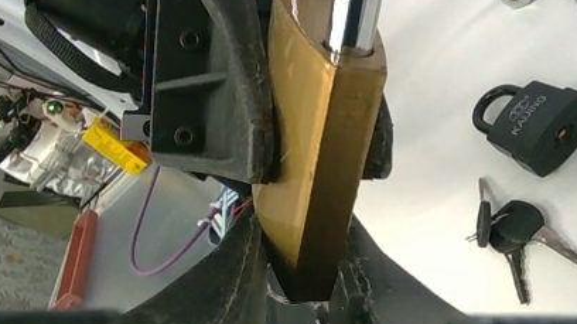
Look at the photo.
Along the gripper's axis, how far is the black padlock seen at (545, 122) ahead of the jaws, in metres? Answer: 0.147 m
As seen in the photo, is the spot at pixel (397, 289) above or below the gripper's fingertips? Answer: below
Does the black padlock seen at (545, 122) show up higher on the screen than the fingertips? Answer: yes
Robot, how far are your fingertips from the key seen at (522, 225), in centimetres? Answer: 22.6 cm
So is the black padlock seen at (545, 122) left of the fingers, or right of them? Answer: right
